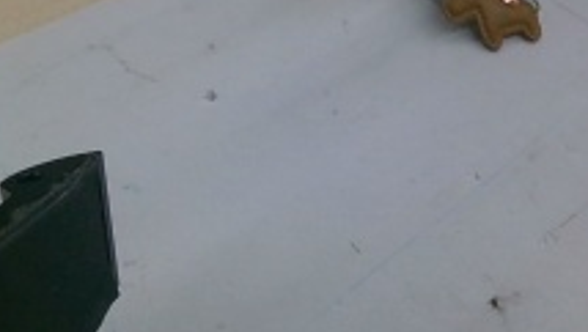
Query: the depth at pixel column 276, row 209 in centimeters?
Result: around 24.9 cm
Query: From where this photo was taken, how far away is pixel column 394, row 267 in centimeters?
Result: around 23.3 cm
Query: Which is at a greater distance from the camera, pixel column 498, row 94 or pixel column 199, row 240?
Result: pixel column 498, row 94
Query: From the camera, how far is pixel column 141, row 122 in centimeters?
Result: around 27.6 cm
